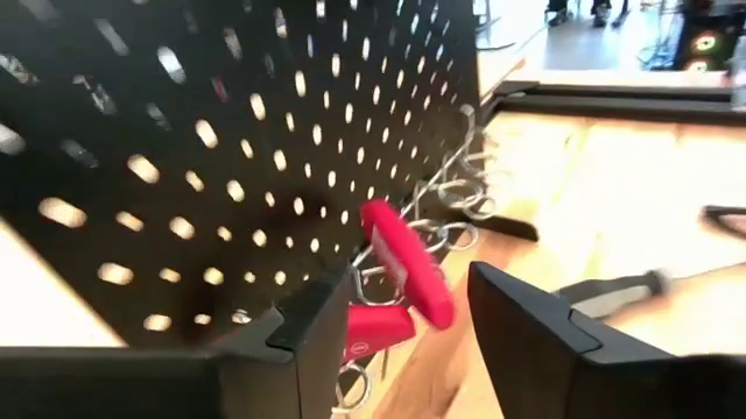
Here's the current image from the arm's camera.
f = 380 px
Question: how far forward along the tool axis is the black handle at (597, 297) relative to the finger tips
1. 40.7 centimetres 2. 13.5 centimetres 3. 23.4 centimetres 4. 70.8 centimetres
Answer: 2. 13.5 centimetres

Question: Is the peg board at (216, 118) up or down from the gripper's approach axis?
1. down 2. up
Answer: 2. up

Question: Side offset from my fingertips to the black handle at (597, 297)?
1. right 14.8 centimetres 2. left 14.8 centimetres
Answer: 1. right 14.8 centimetres

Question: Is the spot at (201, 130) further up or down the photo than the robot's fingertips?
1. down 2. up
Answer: 2. up

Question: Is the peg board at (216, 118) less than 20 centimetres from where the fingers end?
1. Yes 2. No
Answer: 1. Yes

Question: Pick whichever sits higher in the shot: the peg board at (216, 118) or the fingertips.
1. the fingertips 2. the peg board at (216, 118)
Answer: 2. the peg board at (216, 118)

